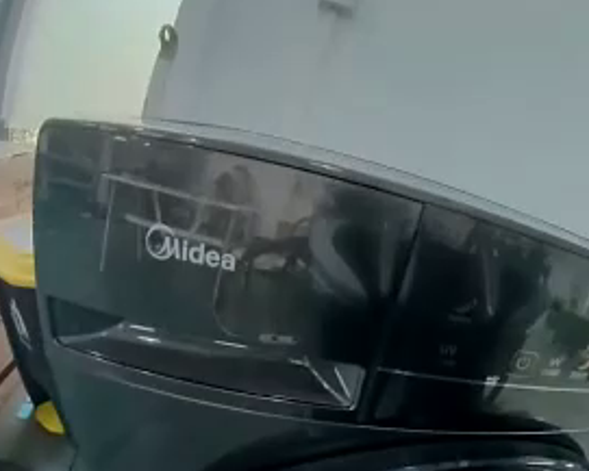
Operator: In this picture, how far from the camera is the point at (227, 274)? Roughly is fine. Reply in plain English.
Robot: Estimated at 163 millimeters.
Operator: Say whether the point at (507, 326) sits closer to the lens than the point at (381, 435) does.
Robot: Yes
Operator: Depth ordering question: the point at (324, 448) in front of the point at (516, 359) relative to the camera?
Robot: No
Operator: distance from the point at (498, 387) to the point at (446, 259)? Roughly is fine. Reply in plain English.
Robot: Somewhere around 92 millimeters.
Operator: If you stretched a string from the point at (227, 274) straight to the point at (507, 326), how long would it be? Roughly is fine. Reply in plain English.
Robot: Roughly 147 millimeters.
Operator: What is the distance between the camera and the point at (498, 387)? Roughly is fine. Reply in plain English.
Robot: Approximately 152 millimeters.
